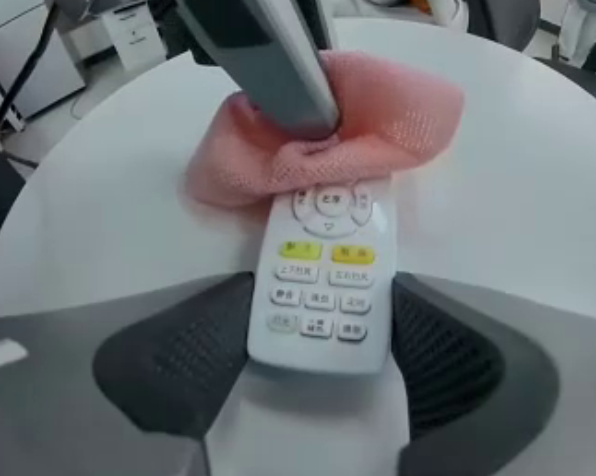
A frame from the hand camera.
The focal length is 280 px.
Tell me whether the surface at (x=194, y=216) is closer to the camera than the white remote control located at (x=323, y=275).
No

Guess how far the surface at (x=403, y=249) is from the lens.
About 129 mm

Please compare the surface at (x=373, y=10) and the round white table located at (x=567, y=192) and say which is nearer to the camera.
The round white table located at (x=567, y=192)

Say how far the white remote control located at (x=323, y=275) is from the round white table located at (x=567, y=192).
About 150 mm

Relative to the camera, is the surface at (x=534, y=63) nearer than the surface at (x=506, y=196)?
No

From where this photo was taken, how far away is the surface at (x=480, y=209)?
About 130 mm

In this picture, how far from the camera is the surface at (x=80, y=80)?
About 1536 mm

